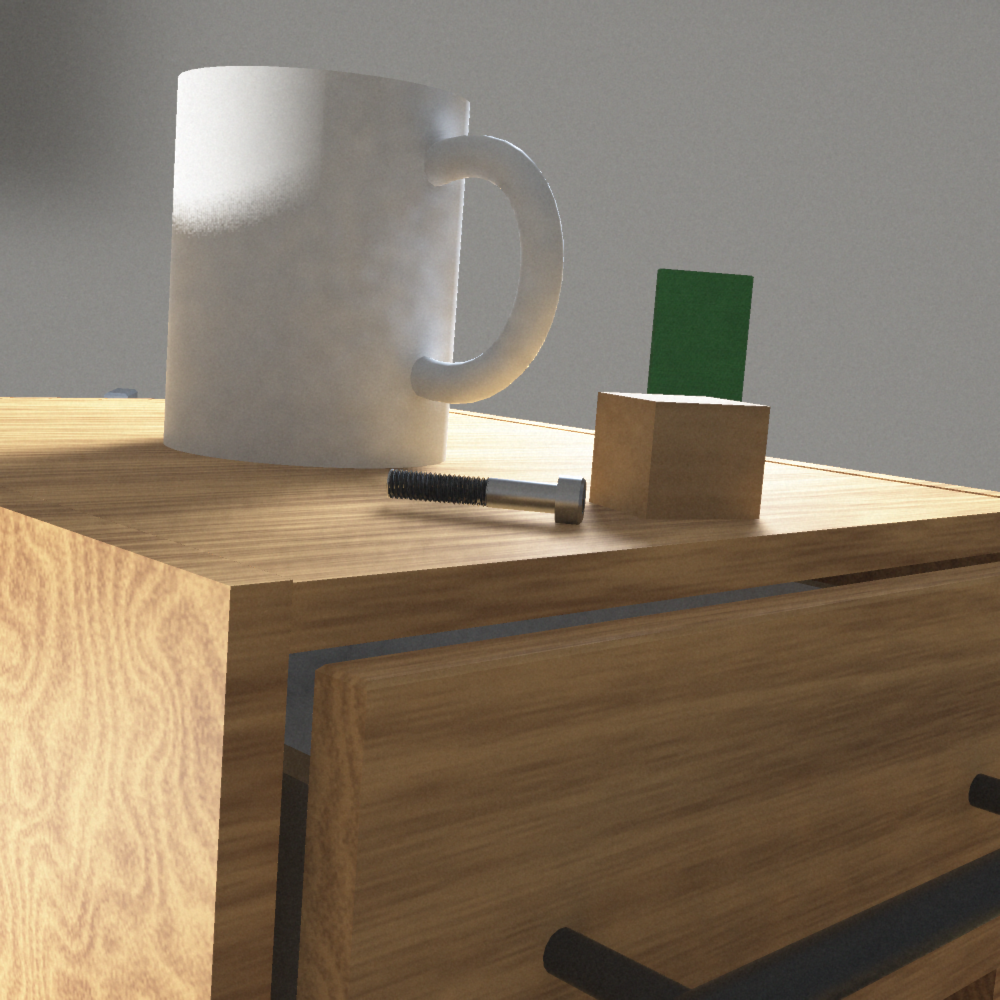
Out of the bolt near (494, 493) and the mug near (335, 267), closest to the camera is the bolt.
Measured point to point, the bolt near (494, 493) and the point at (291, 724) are 261mm apart.
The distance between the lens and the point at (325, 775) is 199mm.
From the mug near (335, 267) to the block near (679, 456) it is 96mm.
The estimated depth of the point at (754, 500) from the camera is 294mm.
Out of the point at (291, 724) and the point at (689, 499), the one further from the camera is the point at (291, 724).
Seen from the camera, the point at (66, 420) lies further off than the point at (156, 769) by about 192mm.
